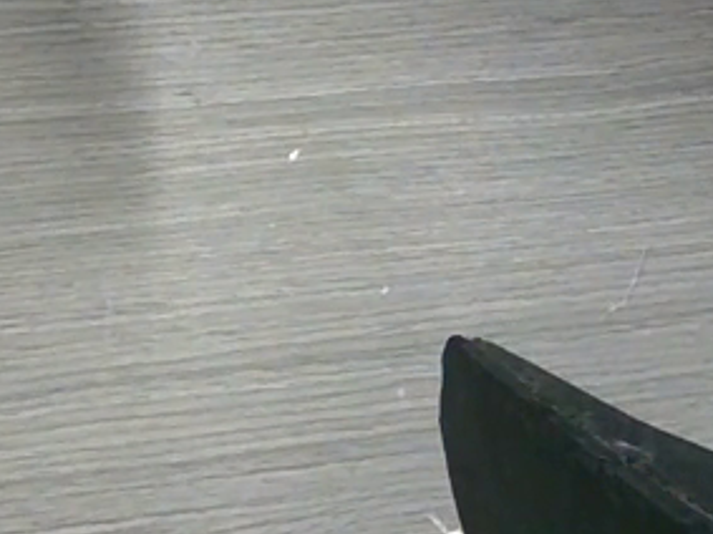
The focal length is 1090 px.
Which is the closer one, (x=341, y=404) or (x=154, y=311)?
(x=154, y=311)

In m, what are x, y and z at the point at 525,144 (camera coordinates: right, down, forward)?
(0.043, -0.032, 0.300)

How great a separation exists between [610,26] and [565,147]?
33 mm

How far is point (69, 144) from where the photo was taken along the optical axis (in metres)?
0.256

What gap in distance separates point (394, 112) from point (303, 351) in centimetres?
6.7

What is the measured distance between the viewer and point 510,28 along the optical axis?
289mm

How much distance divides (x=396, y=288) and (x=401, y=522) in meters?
0.070

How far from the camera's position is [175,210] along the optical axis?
27.1 cm

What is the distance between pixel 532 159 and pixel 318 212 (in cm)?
6.0

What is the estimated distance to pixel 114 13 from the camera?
0.252m

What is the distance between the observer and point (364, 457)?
1.017ft

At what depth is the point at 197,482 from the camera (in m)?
0.295

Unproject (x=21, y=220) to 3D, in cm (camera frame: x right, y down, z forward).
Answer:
(-8.2, -1.1, 25.7)

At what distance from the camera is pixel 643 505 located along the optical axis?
9.8 cm

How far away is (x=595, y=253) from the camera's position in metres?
0.317

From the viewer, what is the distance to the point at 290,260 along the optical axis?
0.286 m

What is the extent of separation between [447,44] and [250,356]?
0.095m

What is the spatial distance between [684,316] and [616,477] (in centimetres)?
24.1

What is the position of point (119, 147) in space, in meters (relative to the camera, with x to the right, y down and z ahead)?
(-0.058, -0.029, 0.261)
